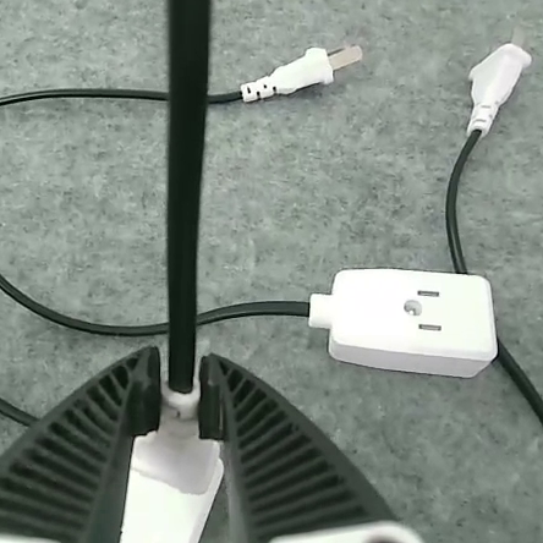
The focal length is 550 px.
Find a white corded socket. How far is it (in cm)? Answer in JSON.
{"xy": [423, 322], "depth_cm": 17.6}
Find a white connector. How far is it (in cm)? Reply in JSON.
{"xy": [314, 67], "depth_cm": 24.5}
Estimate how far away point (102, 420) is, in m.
0.102
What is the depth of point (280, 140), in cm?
24.0
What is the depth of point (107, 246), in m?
0.213
